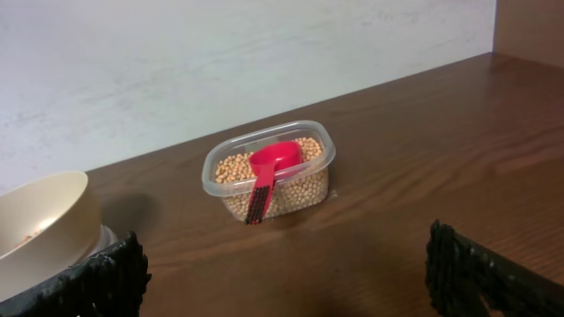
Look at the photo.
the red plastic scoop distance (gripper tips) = 26 centimetres
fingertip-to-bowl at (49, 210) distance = 41 centimetres
